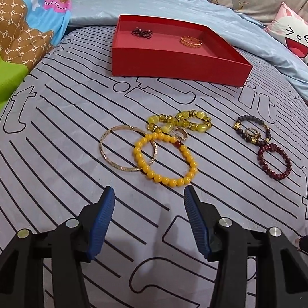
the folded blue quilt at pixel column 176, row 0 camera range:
68 cm
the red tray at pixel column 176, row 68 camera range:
25 cm
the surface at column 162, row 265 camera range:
13 cm
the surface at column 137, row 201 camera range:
16 cm
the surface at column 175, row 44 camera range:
36 cm
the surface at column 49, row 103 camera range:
20 cm
